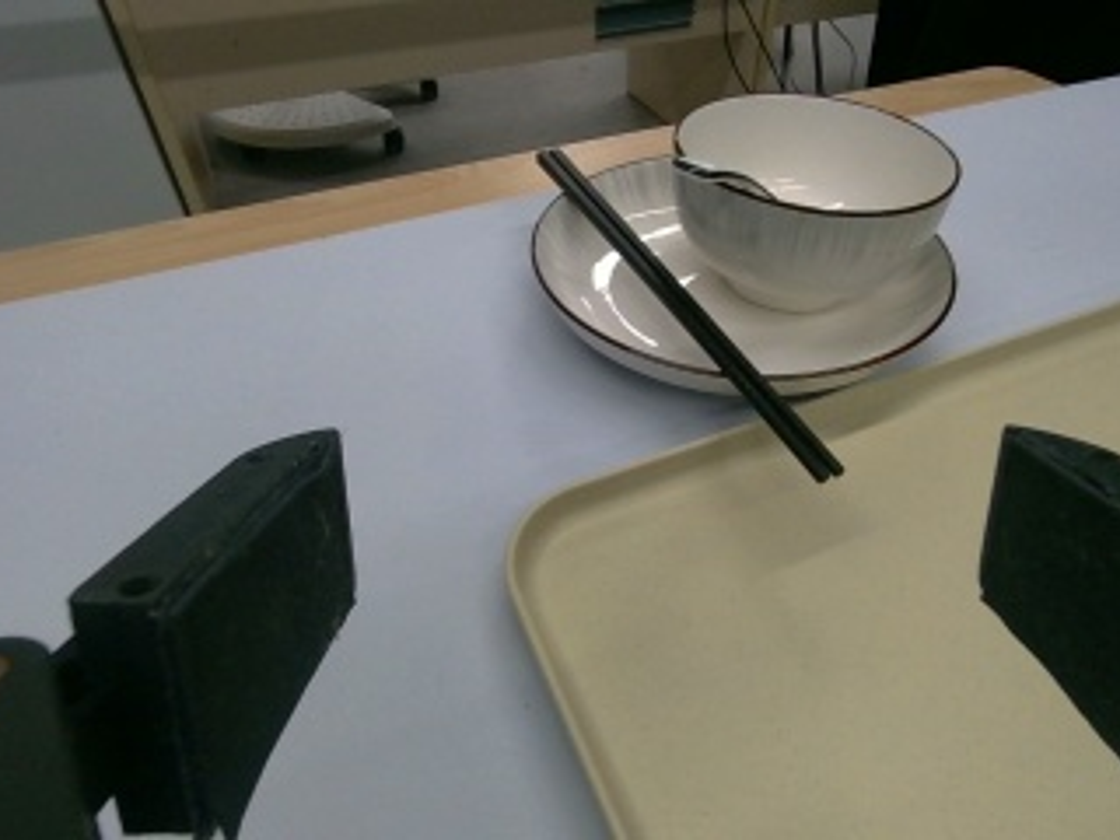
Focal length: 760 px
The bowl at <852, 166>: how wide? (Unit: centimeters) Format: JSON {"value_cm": 9.8}
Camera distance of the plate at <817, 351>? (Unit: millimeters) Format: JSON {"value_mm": 312}
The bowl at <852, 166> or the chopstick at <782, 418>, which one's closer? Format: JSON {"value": "chopstick"}
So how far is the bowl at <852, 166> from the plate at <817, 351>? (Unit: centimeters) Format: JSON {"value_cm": 9.5}
